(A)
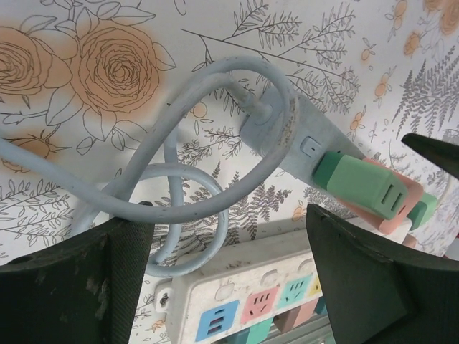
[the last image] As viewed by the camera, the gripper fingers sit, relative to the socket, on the left.
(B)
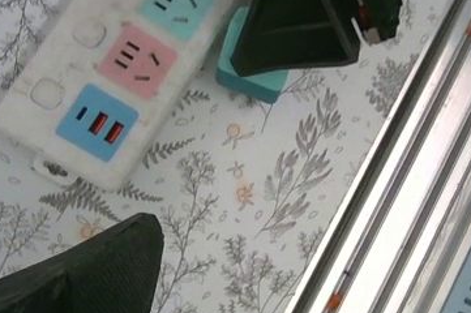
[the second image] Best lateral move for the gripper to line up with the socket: left.
